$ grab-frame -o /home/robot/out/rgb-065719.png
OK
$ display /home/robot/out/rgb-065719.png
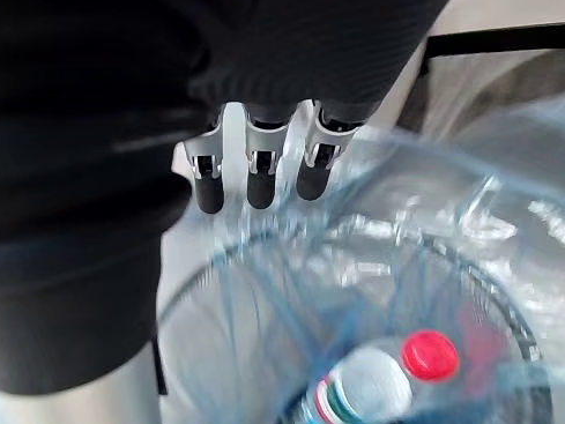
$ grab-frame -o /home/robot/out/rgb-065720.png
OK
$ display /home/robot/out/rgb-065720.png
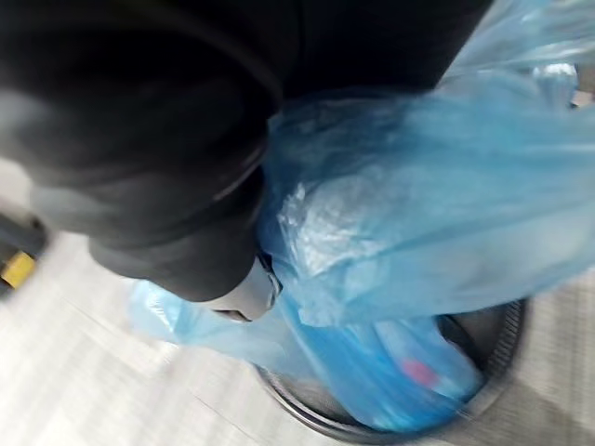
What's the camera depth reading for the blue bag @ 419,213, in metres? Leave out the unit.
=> 0.098
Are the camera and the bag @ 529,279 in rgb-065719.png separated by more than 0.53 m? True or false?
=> false
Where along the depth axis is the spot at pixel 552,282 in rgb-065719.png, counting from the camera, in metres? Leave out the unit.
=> 0.234
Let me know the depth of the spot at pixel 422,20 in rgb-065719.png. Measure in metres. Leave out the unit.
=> 0.070
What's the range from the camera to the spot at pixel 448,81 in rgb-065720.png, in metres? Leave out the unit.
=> 0.103
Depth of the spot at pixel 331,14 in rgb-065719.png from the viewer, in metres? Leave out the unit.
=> 0.060
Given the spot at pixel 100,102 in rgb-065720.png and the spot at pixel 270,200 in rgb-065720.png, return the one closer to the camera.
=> spot at pixel 100,102 in rgb-065720.png
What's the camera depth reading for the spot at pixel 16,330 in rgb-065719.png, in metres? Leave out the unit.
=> 0.055
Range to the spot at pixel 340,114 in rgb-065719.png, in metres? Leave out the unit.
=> 0.104
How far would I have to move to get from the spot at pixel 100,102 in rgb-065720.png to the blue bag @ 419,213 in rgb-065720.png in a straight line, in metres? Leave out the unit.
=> 0.095
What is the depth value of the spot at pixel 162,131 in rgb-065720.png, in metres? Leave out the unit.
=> 0.064
